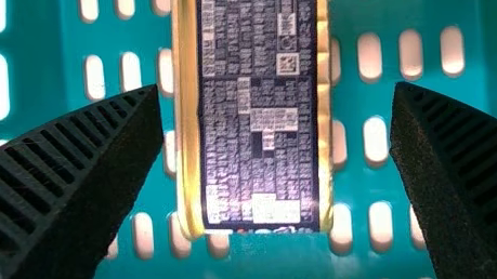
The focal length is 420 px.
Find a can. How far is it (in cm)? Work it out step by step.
Pixel: (261, 100)
Endpoints: (174, 100), (329, 97)
Size in pixels = √((329 - 174)² + (100 - 97)²) = 155 px
Actual size ≈ 5.0 cm
Depth = focal length · actual size / size in pixels = 420 · 5.0 / 155 = 13.5 cm
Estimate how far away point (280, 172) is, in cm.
13.8
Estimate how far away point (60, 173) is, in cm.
9.2
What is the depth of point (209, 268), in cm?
19.6
